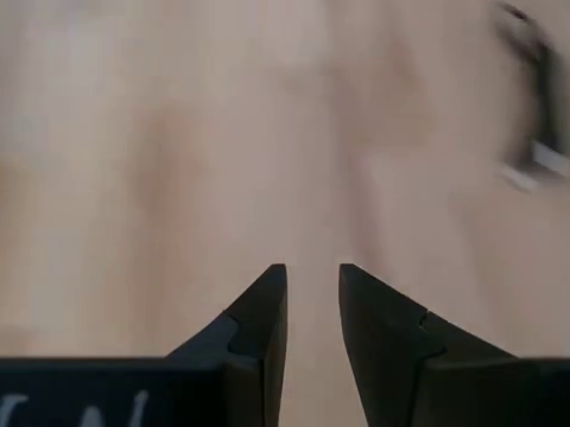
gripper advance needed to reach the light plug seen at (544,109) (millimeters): 145
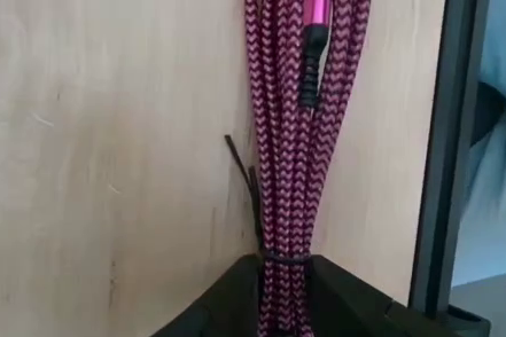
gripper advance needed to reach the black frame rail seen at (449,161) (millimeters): 38
